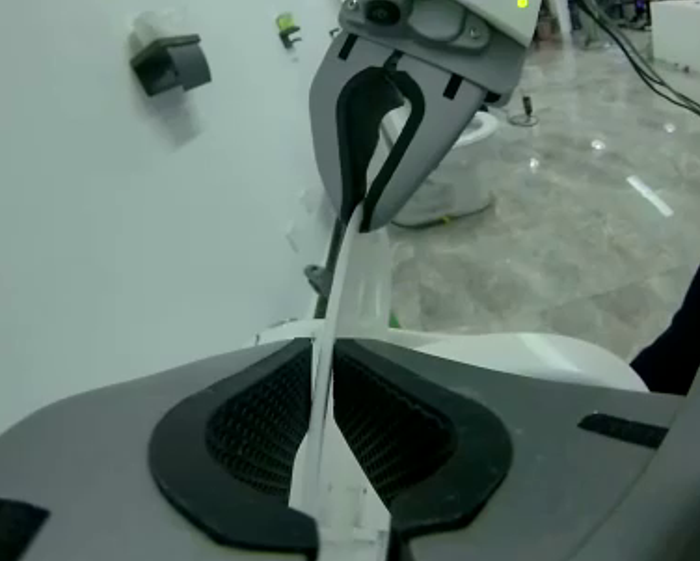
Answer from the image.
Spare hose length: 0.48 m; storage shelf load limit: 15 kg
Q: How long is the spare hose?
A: 0.48 m
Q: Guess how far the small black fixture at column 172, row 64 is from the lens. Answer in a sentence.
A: The z-distance from the camera to the small black fixture at column 172, row 64 is 41.2cm.
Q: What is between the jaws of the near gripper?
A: A thin, whitish strip-like item is between the near gripper's black-padded jaws.
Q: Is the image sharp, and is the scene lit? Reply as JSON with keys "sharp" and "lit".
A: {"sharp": false, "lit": true}
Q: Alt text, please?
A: Two grey grippers with black-lined jaws hold a thin white item in a room with a pale wall and a shiny tiled floor.
